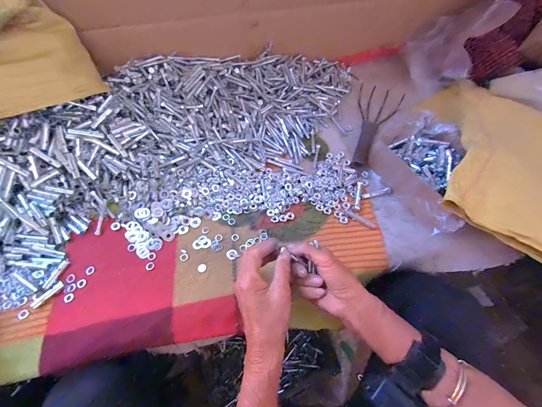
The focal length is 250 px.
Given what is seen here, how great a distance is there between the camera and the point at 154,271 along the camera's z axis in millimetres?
382

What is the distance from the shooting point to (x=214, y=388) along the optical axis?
374 mm

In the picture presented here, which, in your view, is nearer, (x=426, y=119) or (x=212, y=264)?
(x=212, y=264)

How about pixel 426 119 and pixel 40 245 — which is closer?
pixel 40 245

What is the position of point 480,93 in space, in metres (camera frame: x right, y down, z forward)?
(0.433, -0.228, 0.511)

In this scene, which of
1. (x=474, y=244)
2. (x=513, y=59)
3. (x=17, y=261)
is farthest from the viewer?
(x=513, y=59)

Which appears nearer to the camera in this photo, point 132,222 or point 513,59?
point 132,222

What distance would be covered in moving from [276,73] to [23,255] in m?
0.56

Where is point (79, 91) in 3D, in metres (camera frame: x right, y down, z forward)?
(-0.325, -0.191, 0.421)

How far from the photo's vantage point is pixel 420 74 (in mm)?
575

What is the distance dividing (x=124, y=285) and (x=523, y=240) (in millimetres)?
573

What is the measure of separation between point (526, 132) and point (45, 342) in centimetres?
81.7

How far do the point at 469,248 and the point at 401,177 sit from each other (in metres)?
0.17

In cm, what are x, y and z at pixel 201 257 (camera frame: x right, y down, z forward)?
(-11.1, 8.5, 39.5)

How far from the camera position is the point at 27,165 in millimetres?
399

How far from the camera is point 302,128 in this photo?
517mm

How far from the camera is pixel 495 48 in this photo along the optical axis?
48.6 cm

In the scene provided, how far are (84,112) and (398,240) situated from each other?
1.911ft

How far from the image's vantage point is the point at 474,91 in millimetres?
517

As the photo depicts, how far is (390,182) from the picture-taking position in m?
0.45

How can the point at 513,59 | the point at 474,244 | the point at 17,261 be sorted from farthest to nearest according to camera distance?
the point at 513,59
the point at 474,244
the point at 17,261

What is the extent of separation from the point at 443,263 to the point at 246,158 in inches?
15.52

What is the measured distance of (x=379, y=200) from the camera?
448mm
